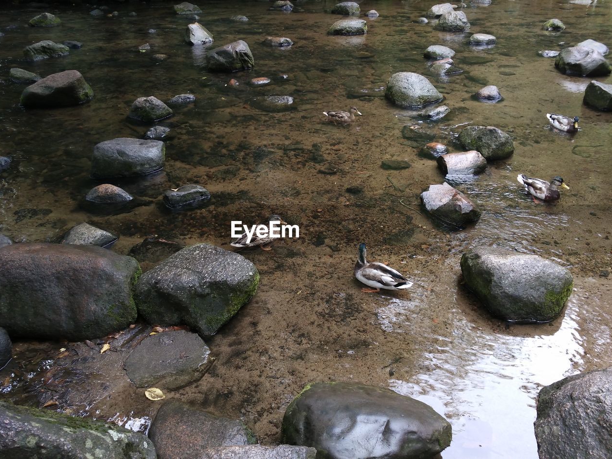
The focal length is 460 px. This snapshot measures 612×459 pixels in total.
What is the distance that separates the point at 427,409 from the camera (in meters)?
2.75

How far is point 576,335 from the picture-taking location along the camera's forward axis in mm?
3506

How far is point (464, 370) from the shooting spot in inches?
128

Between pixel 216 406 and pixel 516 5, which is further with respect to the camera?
pixel 516 5

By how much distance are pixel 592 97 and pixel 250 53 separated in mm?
6642

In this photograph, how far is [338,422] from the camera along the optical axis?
8.37 feet

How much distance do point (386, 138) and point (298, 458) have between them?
5.37 meters

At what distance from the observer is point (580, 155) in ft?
20.4

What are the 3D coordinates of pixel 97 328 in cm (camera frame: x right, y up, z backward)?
(-161, -77, -353)

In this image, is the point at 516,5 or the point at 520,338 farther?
the point at 516,5

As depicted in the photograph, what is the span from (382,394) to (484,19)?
15270 millimetres

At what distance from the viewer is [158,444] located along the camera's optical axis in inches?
106

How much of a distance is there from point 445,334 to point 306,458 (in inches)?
68.9

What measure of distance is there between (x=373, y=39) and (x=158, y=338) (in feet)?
36.0

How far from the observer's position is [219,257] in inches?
151

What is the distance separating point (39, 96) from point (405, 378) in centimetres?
788

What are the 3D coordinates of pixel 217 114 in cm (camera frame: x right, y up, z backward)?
(-149, 193, -769)

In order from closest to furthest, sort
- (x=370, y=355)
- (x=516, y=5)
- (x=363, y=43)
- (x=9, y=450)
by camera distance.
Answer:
(x=9, y=450) → (x=370, y=355) → (x=363, y=43) → (x=516, y=5)

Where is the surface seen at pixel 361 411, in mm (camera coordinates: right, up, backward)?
(315, -1039, -2603)

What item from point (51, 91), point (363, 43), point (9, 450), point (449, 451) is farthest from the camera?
point (363, 43)

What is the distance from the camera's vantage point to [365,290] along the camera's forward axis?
4026 millimetres

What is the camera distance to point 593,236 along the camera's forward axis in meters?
4.62

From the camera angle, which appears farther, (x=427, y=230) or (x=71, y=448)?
(x=427, y=230)
